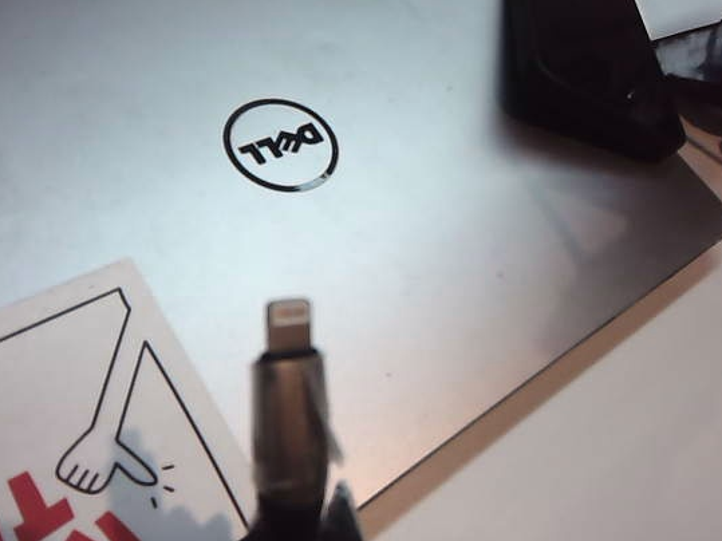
**depth from camera for the spot at x=67, y=105
Report lengths in cm.**
The camera sees the spot at x=67, y=105 at a depth of 19.9 cm.

**Estimate the distance between the camera and the spot at x=620, y=150. Report lengths in cm.**
The distance between the lens and the spot at x=620, y=150 is 25.6 cm.

**I'd like to know the distance between the spot at x=695, y=443 and the spot at x=252, y=143. Report lengths in cm.**
The distance of the spot at x=695, y=443 from the spot at x=252, y=143 is about 19.5 cm.

**Tell me the distance from the camera to the spot at x=373, y=85. Report lengths in cm.**
The depth at the spot at x=373, y=85 is 24.0 cm.

**Depth of the spot at x=555, y=173 from the viewer, in cm?**
The spot at x=555, y=173 appears at a camera distance of 24.4 cm.

